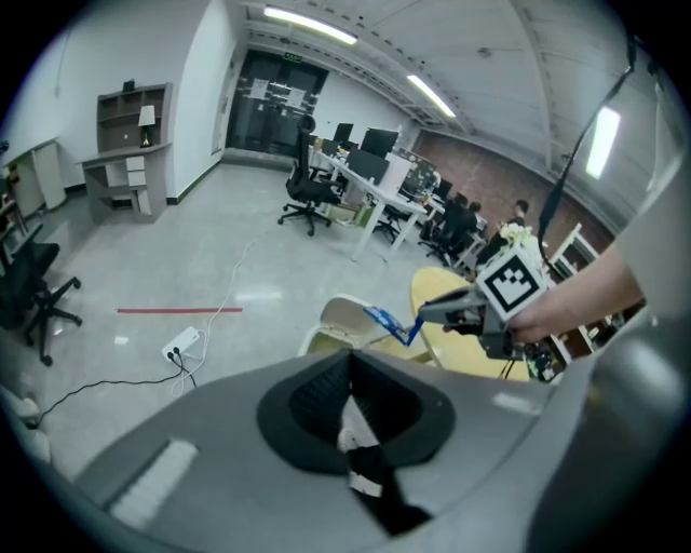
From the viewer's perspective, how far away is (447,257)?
2.874m

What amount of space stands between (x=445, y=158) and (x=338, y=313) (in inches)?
197.31

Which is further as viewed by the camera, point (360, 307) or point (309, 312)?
point (309, 312)

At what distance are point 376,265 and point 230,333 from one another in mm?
1536

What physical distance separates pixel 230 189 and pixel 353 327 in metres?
2.570

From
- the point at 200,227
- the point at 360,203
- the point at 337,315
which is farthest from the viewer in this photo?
the point at 360,203

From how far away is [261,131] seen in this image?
9.241 feet

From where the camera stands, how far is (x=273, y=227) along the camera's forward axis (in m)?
1.645

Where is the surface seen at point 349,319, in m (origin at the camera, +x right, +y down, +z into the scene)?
(0.008, 0.175, 0.547)

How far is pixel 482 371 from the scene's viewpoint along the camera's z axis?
0.304 m

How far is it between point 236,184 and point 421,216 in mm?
4275

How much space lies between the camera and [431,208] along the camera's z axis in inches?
149.73

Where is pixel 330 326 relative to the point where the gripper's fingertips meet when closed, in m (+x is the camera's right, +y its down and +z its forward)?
(-0.071, 0.173, 0.501)

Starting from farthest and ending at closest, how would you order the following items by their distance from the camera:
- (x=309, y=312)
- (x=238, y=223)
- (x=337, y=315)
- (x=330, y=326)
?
(x=238, y=223)
(x=309, y=312)
(x=330, y=326)
(x=337, y=315)

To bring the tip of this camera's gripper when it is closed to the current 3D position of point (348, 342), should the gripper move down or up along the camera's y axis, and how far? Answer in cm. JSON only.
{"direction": "down", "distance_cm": 24.6}

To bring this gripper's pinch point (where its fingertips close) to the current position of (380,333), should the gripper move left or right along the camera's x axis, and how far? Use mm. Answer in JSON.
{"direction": "right", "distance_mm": 247}

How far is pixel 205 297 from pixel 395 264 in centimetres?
197.9

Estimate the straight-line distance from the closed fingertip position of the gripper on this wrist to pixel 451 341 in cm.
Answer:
37.9

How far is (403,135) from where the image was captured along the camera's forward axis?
399.2 centimetres

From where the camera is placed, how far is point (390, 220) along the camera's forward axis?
2.563m

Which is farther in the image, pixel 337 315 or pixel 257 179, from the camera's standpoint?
pixel 257 179

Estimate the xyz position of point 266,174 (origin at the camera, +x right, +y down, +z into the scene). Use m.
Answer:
(-1.668, -1.949, 2.875)

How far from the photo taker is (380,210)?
136.9 centimetres

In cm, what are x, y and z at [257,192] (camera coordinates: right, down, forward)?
(-133.2, -113.2, 211.2)

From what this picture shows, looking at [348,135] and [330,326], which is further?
[348,135]

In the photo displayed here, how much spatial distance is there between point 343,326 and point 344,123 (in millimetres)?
2851

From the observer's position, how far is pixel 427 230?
326.7 centimetres
